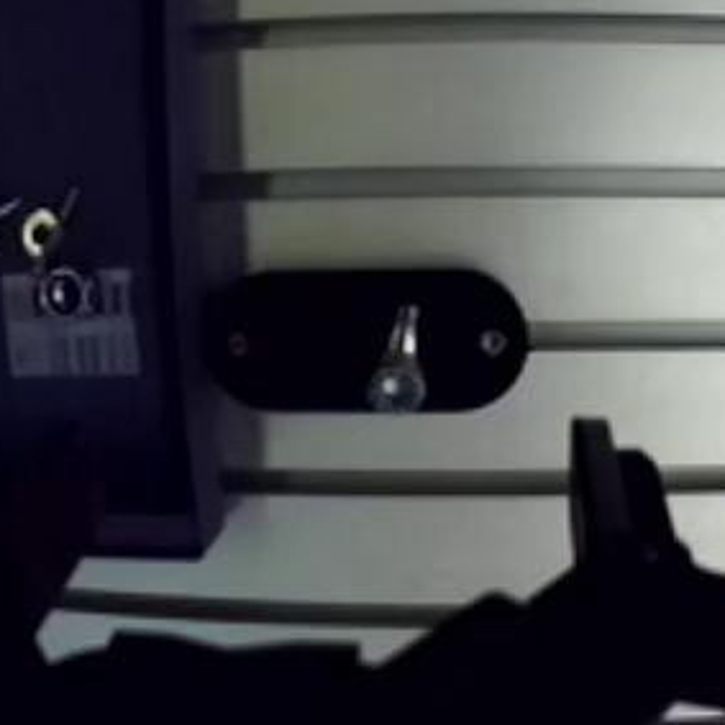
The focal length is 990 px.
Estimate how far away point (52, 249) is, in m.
0.30
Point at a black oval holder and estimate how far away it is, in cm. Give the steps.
Pixel: (303, 321)
Endpoints: (206, 340), (529, 340)
Size in pixels = 529 − 206 = 323 px
Actual size ≈ 10.4 cm
Distance from the camera = focal length × actual size / size in pixels = 990 × 10.4 / 323 = 31.9 cm
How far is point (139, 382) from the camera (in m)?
0.31
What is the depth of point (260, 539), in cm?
33.1
